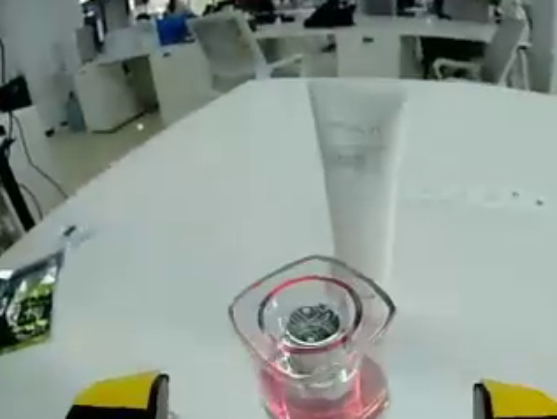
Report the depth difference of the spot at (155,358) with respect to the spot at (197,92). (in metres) I'd say -2.33 m.
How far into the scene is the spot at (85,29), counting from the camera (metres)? 3.11 m.
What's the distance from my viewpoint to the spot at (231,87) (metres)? Maybe 1.99 m.
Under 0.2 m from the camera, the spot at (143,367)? no
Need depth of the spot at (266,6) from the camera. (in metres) About 4.55 m from the camera.
